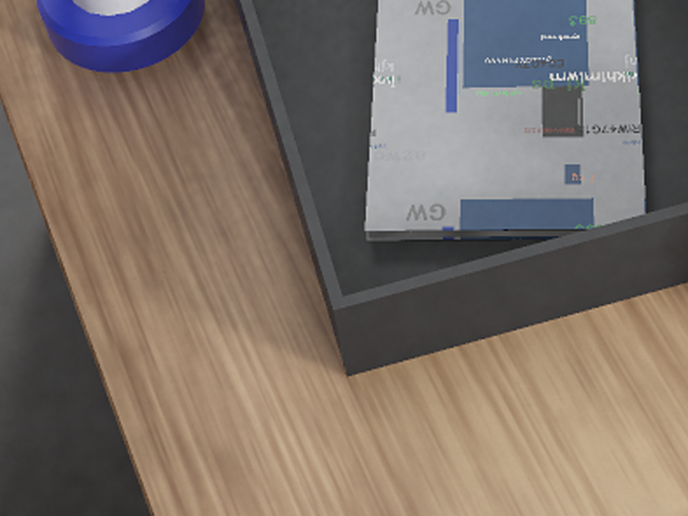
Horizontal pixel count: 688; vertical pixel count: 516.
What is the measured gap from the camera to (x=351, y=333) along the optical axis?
0.870m

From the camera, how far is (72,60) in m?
1.052

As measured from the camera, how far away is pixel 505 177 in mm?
957

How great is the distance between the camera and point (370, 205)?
956 millimetres

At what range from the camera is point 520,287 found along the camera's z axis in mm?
877

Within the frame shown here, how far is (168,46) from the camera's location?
104.4 centimetres

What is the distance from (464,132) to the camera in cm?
97.9

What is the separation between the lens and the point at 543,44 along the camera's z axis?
1.011m

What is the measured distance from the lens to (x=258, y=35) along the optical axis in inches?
37.74
